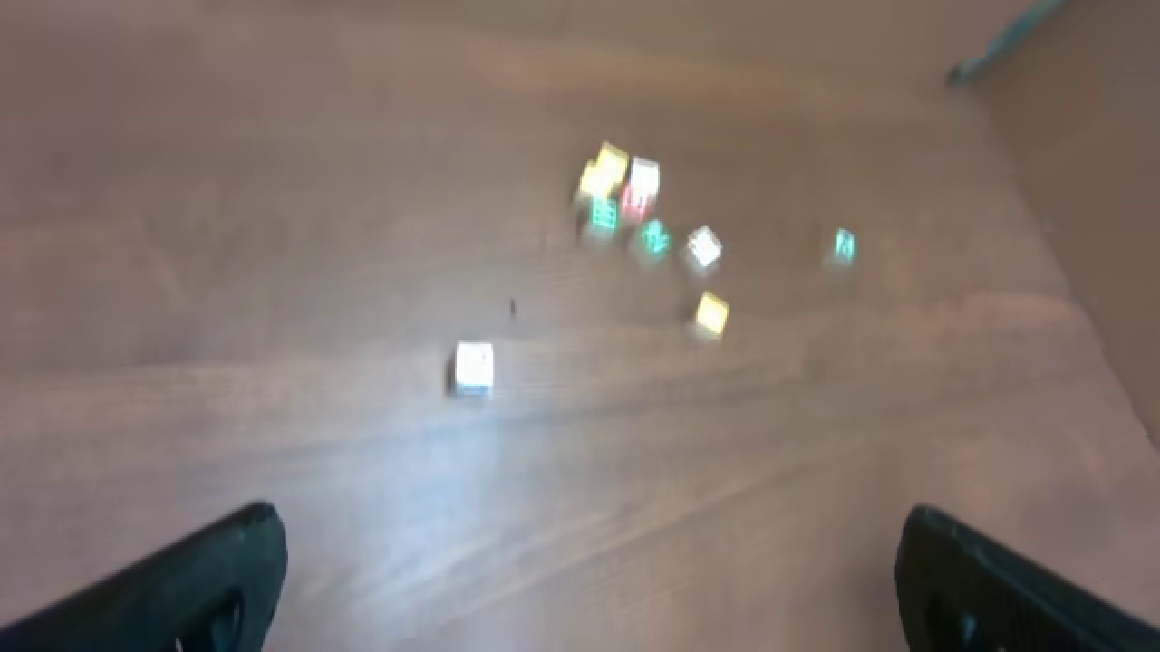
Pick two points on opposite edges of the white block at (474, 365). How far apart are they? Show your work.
Actual span ≈ 4.2 cm
Endpoints: (474, 343), (474, 393)
Span in pixels = 393 - 343 = 50 px
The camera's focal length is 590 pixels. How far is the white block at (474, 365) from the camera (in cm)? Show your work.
Distance = focal length * actual span / span in pixels = 590 * 4.2 / 50 = 49.6 cm
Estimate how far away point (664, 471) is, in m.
0.537
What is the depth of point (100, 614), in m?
0.061
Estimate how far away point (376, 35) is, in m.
0.604
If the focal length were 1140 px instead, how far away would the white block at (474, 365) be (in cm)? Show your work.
Distance = focal length * actual span / span in pixels = 1140 * 4.2 / 50 = 95.8 cm
